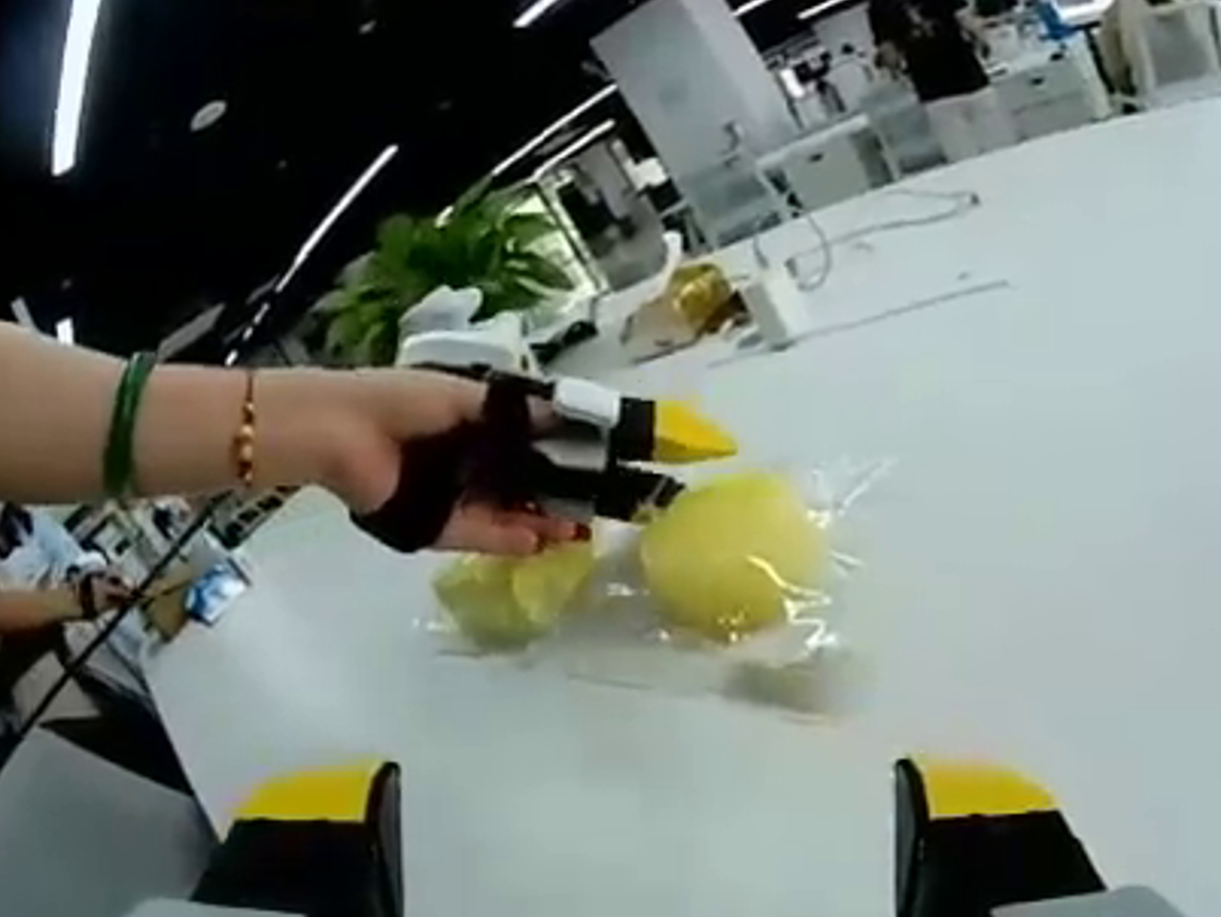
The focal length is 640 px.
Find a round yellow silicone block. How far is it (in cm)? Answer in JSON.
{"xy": [739, 551], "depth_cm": 25.9}
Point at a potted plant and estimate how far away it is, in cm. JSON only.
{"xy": [481, 247], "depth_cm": 82.5}
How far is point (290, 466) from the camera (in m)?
0.265
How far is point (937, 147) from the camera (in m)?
2.523
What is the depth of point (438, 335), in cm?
33.0
